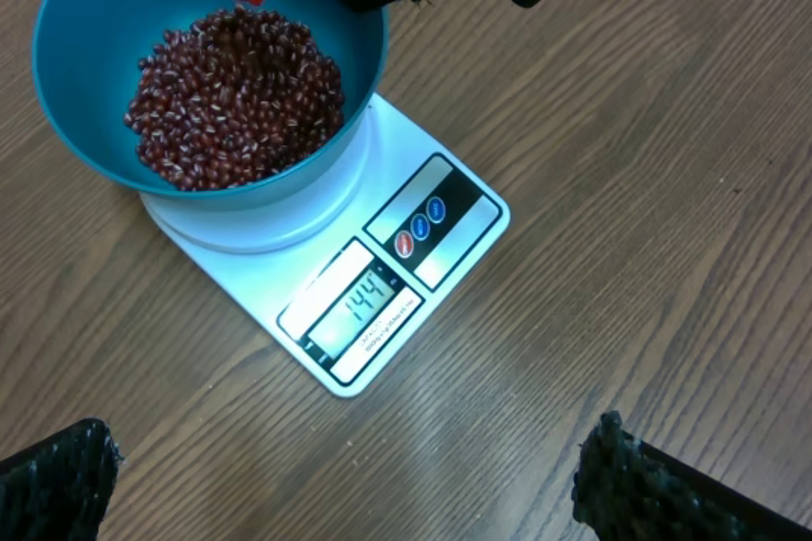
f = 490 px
- the blue bowl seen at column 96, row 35 target offset from the gripper tips: left 14 centimeters / up 7 centimeters / forward 22 centimeters
- fingertips to the scale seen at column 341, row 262 along approach axis: 19 centimeters
